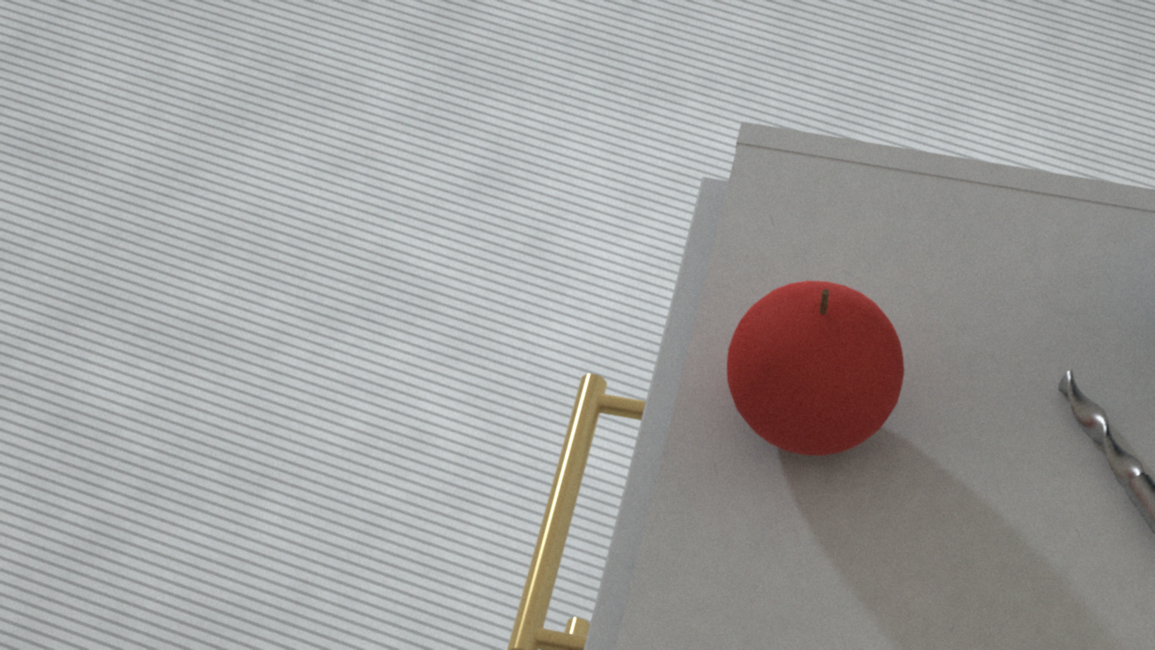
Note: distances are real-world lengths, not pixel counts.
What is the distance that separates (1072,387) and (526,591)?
21.7 centimetres

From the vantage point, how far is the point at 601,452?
6.382 feet

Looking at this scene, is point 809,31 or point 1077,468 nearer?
point 1077,468

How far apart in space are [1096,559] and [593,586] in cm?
82.8

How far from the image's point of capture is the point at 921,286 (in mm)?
1152

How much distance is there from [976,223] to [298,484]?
82.3 cm

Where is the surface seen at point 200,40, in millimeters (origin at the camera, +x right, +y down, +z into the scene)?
(-271, -204, 2197)

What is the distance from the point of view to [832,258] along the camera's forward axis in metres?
1.160

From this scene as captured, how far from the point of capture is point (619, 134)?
2146mm

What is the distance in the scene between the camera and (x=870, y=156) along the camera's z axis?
1.199m

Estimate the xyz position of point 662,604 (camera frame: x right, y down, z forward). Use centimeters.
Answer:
(2.9, 9.5, 104.4)

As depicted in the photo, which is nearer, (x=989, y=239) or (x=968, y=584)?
(x=968, y=584)

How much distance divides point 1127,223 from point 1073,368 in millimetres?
82

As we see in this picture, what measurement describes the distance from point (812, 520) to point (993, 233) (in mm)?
164

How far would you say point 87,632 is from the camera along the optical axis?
183.3 centimetres

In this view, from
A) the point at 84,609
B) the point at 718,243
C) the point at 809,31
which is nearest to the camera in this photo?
the point at 718,243

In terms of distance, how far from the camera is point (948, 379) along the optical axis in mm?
1120

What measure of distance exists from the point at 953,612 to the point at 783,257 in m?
0.175

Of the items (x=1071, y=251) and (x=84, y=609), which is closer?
(x=1071, y=251)

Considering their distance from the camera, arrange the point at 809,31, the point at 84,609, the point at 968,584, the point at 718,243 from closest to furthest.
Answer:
the point at 968,584 < the point at 718,243 < the point at 84,609 < the point at 809,31

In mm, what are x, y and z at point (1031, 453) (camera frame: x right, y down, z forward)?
(163, 46, 1097)

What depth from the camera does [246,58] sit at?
2.186 meters

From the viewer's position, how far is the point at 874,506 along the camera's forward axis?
3.535 ft
